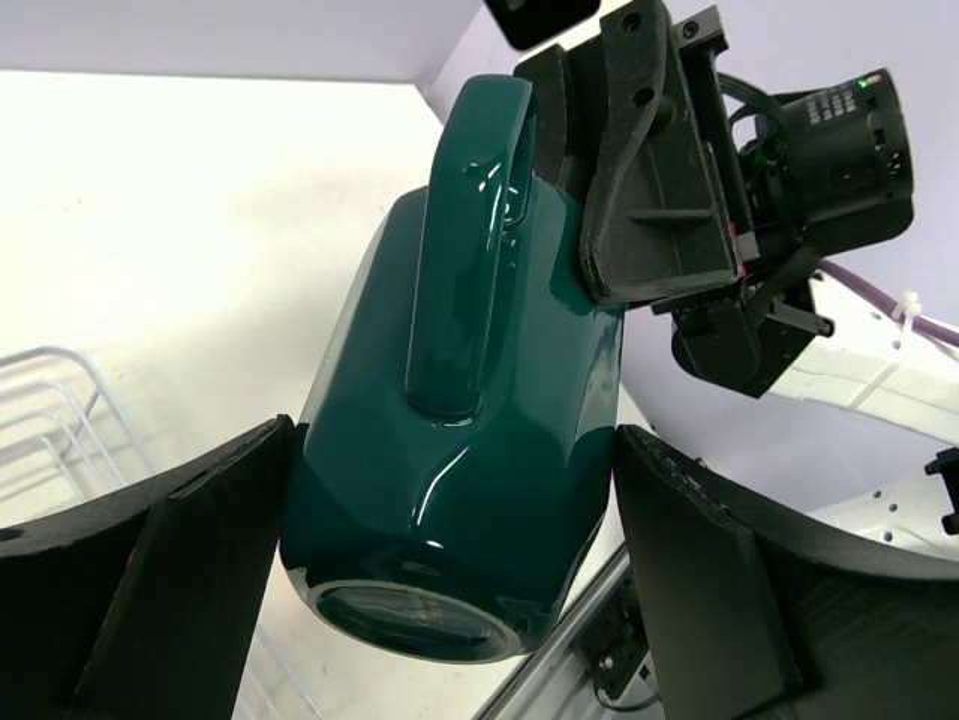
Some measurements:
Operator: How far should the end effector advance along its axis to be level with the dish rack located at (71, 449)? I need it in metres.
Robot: ~0.132 m.
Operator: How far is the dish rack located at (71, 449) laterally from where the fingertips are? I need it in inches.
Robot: Left 11.3 in.
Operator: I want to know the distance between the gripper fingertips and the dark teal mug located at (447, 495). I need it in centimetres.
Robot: ~4.0 cm.
